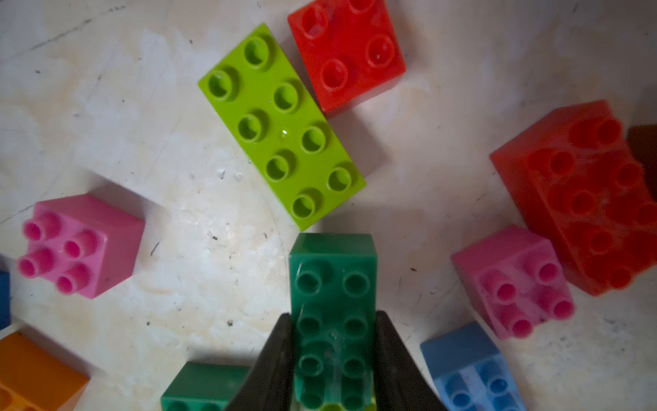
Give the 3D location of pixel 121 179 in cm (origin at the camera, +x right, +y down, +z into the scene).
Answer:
(-10.1, -1.0, 11.1)

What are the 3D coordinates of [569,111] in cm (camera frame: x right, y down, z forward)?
(9.1, -3.2, 8.8)

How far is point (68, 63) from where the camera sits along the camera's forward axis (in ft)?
0.34

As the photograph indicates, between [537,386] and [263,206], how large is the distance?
168 mm

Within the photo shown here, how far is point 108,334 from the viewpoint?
0.13 meters

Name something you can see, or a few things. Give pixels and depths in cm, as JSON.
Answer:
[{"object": "red block", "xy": [346, 53], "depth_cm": 7.9}]

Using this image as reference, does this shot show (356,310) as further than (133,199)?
No

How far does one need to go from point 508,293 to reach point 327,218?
0.08m

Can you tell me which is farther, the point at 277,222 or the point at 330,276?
the point at 277,222

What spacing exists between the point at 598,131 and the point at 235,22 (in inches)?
5.68

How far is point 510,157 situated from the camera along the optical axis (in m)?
0.09

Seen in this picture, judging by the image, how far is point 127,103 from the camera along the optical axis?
105 millimetres

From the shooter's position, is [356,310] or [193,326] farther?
[193,326]

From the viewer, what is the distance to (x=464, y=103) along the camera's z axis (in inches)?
3.87

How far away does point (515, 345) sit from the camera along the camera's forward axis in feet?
0.39

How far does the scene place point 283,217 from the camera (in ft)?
0.36

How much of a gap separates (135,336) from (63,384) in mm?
44

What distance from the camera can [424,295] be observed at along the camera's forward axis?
11.5cm
